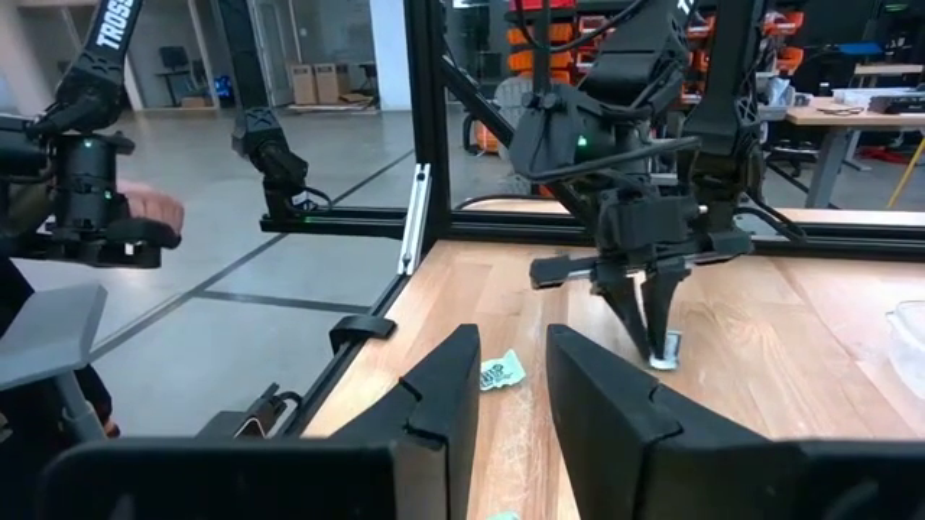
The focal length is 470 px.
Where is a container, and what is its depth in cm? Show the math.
Location: (904, 363)
Endpoints: (905, 302), (905, 383)
Size in the image = 383 − 302 = 81 px
Real size ≈ 6.3 cm
Depth = focal length × real size / size in the image = 470 × 6.3 / 81 = 36.6 cm
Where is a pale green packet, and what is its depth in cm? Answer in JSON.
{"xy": [502, 370], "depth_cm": 39.0}
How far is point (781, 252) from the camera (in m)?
0.562
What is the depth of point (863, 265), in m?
0.536
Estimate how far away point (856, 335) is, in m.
0.416
